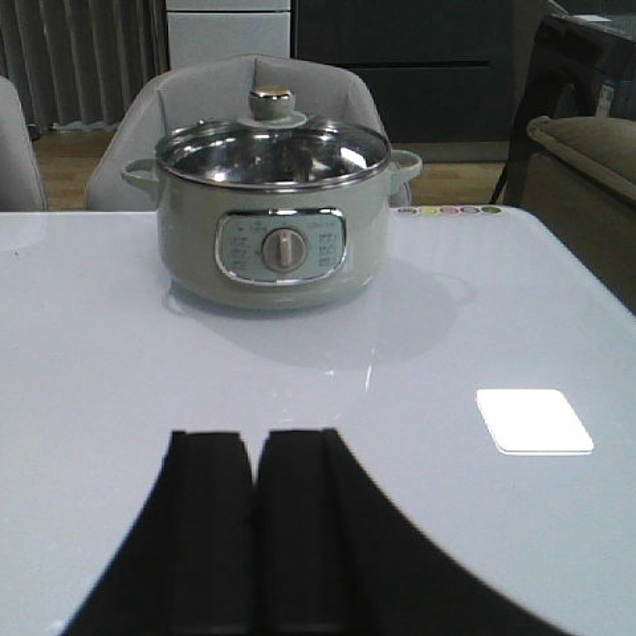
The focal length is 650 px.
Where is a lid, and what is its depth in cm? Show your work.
Location: (280, 149)
Endpoints: (163, 139), (386, 139)
Size in the image = 386 - 163 = 223 px
Actual size: about 23.2 cm
Depth = focal length * actual size / size in the image = 650 * 23.2 / 223 = 67.6 cm
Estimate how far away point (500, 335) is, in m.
0.618
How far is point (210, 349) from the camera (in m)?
0.600
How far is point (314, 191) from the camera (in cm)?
57.4
